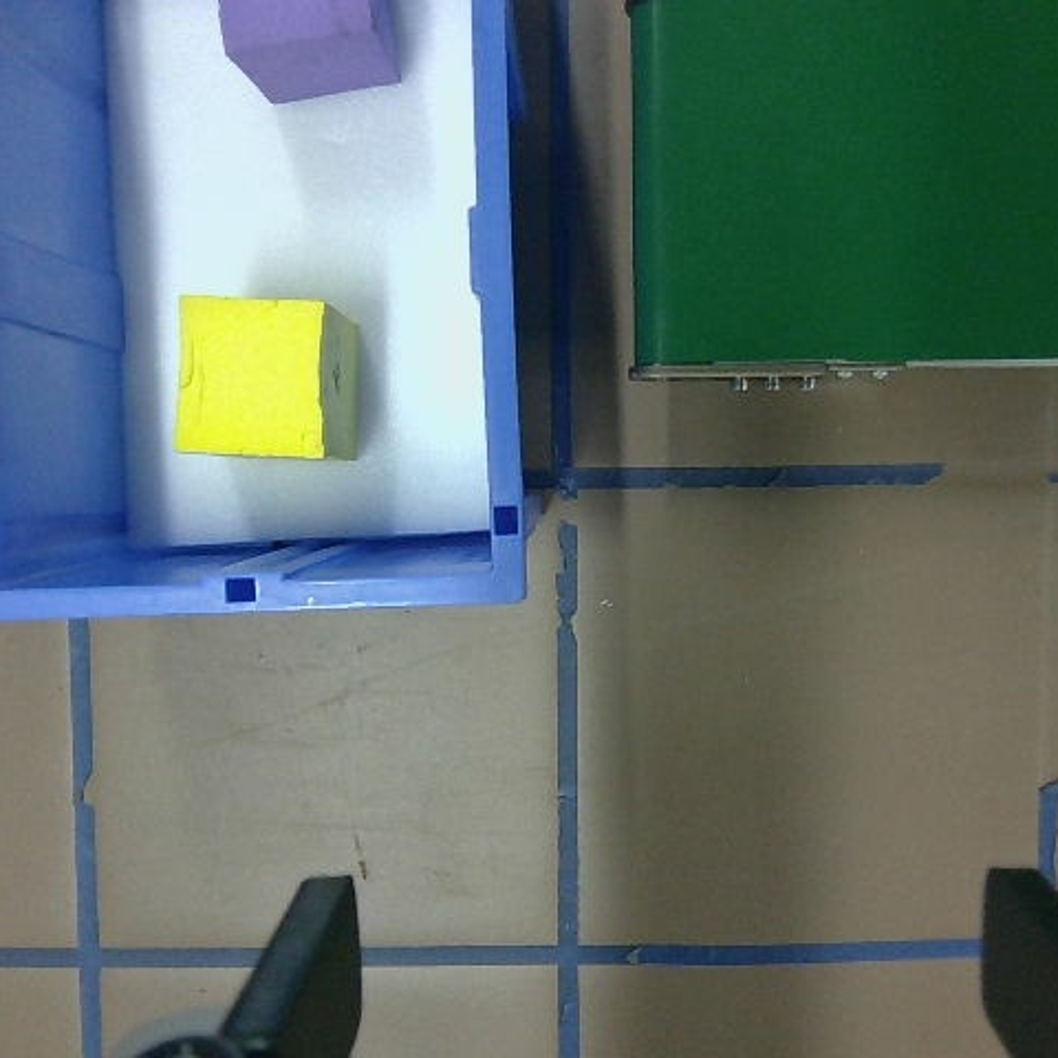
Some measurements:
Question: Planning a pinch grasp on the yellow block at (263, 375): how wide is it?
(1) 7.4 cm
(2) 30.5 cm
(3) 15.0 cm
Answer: 1

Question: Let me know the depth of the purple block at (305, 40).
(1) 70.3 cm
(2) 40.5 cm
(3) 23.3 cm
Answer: 2

